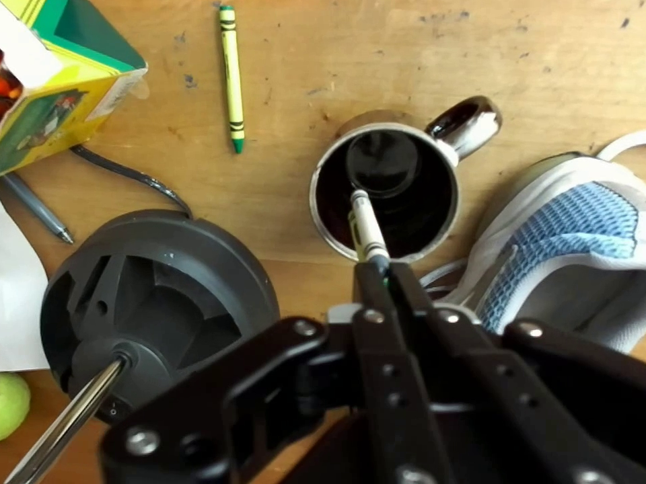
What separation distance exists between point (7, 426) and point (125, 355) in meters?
0.195

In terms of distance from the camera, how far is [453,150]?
23.5 cm

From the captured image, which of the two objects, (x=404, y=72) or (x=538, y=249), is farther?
(x=404, y=72)

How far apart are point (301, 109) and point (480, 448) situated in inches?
10.35

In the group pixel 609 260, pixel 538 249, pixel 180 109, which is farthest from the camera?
pixel 180 109

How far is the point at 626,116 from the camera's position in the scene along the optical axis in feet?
0.991

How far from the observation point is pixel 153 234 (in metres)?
0.322

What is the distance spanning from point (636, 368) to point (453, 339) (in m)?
0.037

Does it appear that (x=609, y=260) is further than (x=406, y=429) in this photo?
Yes

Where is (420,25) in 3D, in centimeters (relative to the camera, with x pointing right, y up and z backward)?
(5.6, 12.7, -29.3)

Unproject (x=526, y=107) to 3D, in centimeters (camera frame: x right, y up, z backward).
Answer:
(12.1, 8.1, -30.5)

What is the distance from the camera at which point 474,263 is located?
316 millimetres

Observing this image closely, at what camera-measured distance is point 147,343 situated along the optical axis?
302 mm

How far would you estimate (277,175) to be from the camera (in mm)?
336

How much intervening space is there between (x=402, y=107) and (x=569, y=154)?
99 mm

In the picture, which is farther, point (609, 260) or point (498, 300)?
point (498, 300)

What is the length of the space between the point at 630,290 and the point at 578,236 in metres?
0.061

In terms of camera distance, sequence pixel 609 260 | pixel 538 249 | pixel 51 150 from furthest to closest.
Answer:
1. pixel 51 150
2. pixel 538 249
3. pixel 609 260

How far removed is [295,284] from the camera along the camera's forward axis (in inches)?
14.48

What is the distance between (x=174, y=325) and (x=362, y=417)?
0.263m

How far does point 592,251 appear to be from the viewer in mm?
229

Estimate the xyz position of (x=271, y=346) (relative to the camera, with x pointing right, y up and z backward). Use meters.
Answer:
(-0.012, -0.024, -0.112)

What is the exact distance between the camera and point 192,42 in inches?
12.09
